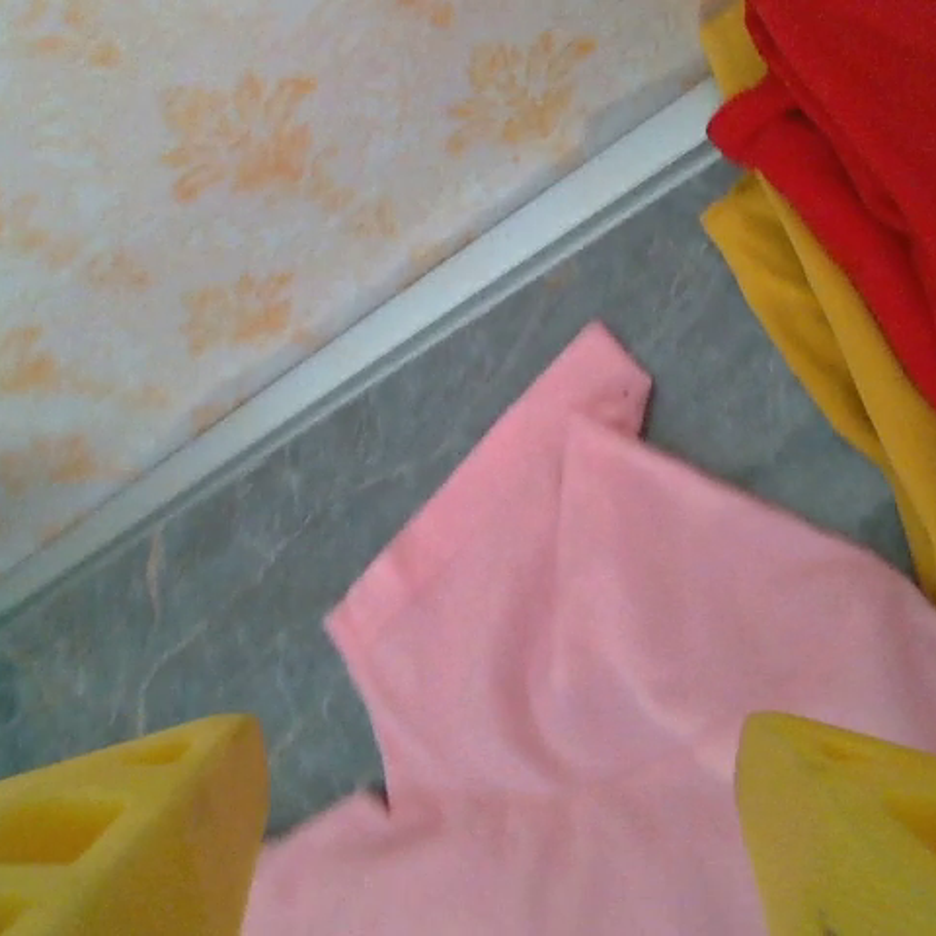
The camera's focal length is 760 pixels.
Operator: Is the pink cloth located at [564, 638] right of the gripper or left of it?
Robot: right
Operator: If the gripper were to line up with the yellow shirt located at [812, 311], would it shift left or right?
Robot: right
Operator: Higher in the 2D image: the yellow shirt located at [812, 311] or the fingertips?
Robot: the yellow shirt located at [812, 311]
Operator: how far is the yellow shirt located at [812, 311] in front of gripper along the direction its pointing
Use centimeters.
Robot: 16.2
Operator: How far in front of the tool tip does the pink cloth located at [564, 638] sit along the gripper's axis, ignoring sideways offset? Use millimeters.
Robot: 152
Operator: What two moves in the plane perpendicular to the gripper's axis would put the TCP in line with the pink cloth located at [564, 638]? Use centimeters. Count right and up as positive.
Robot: [2.4, -10.6]
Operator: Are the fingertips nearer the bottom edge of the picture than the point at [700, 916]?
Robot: no
